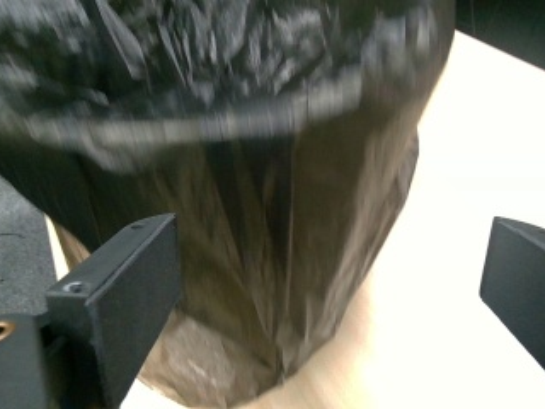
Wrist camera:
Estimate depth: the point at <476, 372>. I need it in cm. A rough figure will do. 23cm.
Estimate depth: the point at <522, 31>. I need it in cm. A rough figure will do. 135cm.
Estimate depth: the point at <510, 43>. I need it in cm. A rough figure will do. 140cm.
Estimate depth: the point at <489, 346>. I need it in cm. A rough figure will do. 24cm.
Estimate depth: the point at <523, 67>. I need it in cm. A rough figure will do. 45cm.
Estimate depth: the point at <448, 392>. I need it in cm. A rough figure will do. 22cm.
